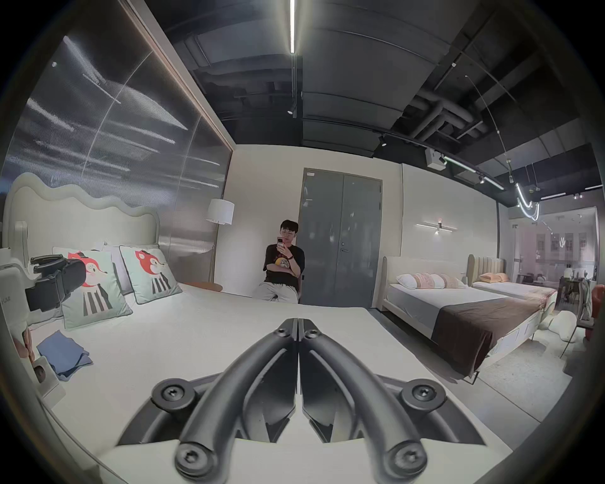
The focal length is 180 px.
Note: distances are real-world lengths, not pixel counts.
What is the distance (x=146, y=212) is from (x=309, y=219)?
2.30 metres

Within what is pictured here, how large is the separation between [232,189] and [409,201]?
128.18 inches

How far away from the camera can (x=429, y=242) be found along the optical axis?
2911 millimetres

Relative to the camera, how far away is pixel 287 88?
2.42 metres

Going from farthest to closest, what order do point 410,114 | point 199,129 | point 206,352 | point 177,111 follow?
point 410,114
point 199,129
point 177,111
point 206,352

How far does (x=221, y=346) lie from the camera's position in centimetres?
60.2

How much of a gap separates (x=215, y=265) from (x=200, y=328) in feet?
7.77

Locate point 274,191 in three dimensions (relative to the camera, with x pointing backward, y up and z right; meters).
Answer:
(-2.927, 0.867, -0.473)

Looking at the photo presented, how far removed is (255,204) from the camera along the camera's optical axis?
291.0 centimetres

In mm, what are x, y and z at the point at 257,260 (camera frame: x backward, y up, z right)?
(-2874, -280, -744)

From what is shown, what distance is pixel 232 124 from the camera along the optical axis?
298.9 cm

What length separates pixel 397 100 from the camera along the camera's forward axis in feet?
4.87

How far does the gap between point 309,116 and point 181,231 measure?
2312 mm

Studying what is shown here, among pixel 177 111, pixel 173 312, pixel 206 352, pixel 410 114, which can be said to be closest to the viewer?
pixel 206 352

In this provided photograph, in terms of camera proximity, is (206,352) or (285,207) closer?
(206,352)

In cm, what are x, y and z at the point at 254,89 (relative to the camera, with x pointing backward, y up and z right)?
(-241.4, 280.6, -88.1)

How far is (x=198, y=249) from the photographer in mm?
2277

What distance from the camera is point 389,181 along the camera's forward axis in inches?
116.74

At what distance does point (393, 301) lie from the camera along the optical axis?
2.39 m

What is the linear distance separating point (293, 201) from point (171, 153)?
197.9cm

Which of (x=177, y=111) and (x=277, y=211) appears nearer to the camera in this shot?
(x=177, y=111)

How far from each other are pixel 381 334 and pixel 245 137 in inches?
143.87

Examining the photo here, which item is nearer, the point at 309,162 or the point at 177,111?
the point at 177,111
